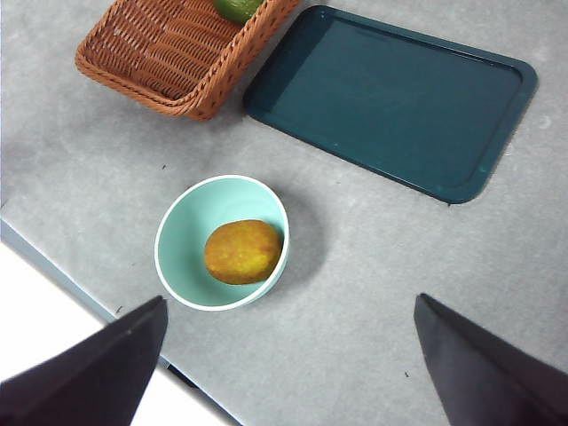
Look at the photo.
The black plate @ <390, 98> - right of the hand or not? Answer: Yes
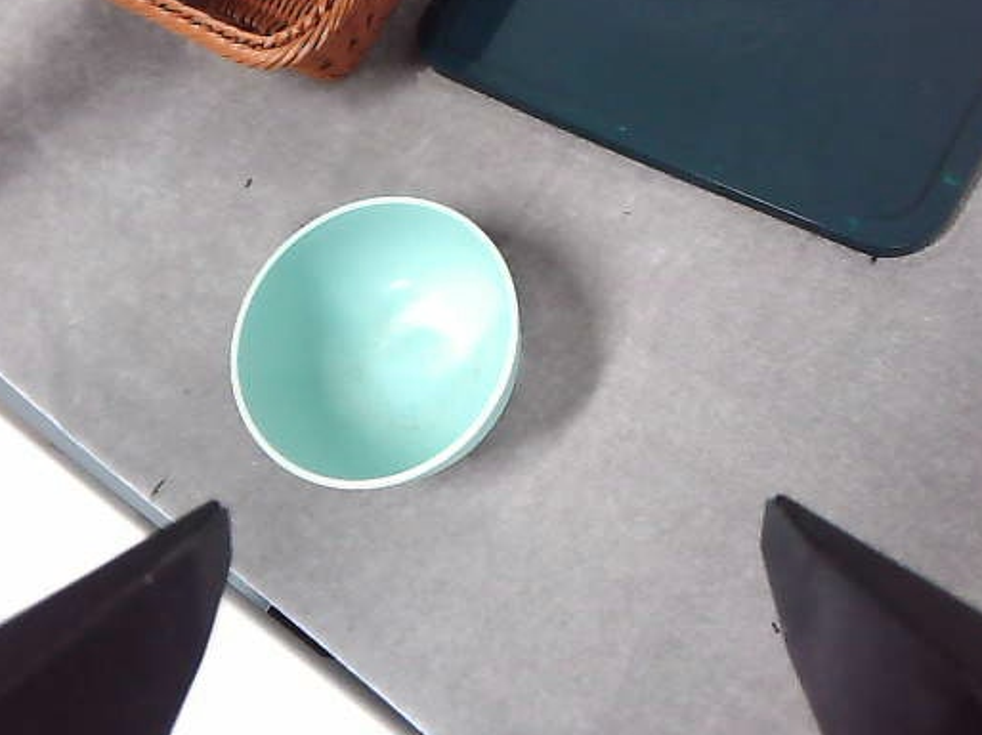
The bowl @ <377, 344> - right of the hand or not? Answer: No
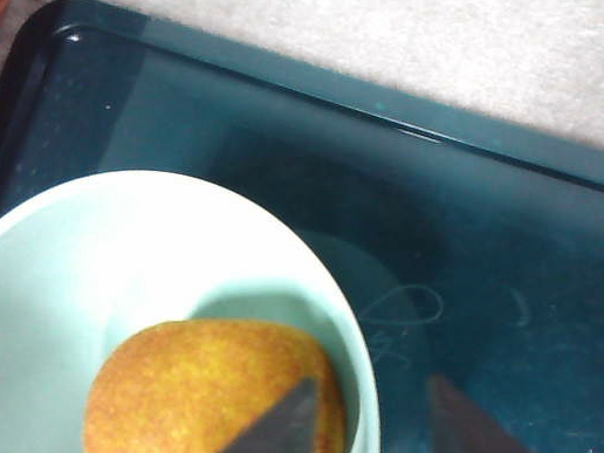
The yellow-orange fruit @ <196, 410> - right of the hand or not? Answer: No
